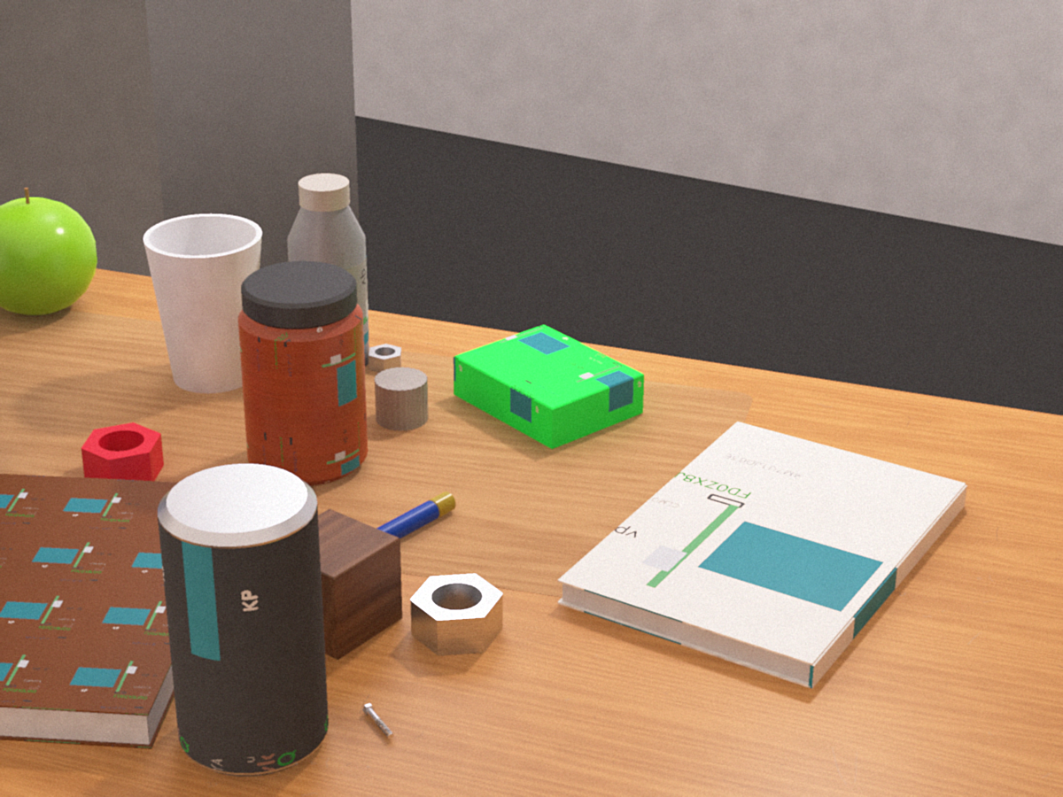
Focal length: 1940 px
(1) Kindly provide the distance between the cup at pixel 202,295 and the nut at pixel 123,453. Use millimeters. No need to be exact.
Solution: 121 mm.
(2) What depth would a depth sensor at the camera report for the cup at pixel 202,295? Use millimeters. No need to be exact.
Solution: 1129 mm.
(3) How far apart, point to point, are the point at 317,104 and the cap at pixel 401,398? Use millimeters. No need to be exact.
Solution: 1614 mm.
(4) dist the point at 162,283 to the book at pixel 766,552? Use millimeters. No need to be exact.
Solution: 396 mm.
